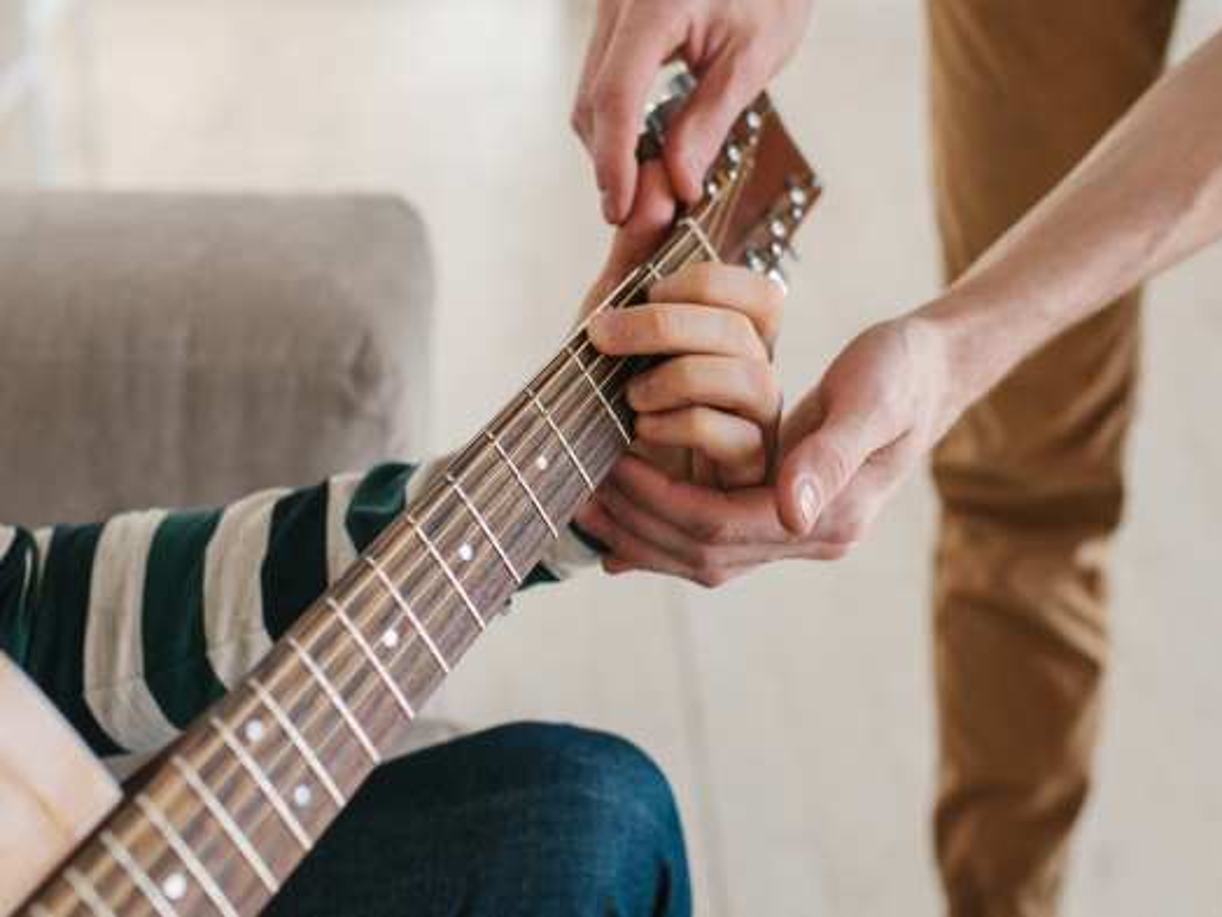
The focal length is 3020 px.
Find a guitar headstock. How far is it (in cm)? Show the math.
Pixel: (747, 185)
Endpoints: (684, 73), (782, 281)
Size in the image = sqrt((782 - 684)^2 + (281 - 73)^2) = 230 px
Physical size ≈ 10.2 cm
Depth = focal length * physical size / size in the image = 3020 * 10.2 / 230 = 133.9 cm
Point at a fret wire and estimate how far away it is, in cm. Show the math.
Pixel: (227, 822)
Endpoints: (176, 754), (276, 892)
Size in the image = sqrt((276 - 176)^2 + (892 - 754)^2) = 170 px
Physical size ≈ 5.3 cm
Depth = focal length * physical size / size in the image = 3020 * 5.3 / 170 = 94.2 cm
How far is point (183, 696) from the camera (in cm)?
121.9
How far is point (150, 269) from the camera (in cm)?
143.8
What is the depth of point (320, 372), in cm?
141.5
